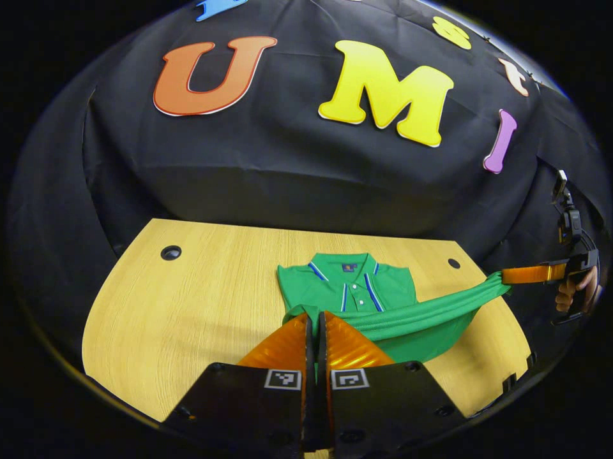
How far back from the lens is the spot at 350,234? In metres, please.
I'd say 0.586m.

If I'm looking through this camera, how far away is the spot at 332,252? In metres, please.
Estimated at 0.498m.

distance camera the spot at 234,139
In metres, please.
0.408m or so.

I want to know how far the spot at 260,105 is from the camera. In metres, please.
The spot at 260,105 sits about 0.372m away.

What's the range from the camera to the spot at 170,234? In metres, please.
About 0.445m.

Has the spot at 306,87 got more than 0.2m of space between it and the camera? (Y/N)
Y

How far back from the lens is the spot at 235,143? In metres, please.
Its depth is about 0.414m.

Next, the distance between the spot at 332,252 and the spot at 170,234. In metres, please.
They're about 0.424m apart.

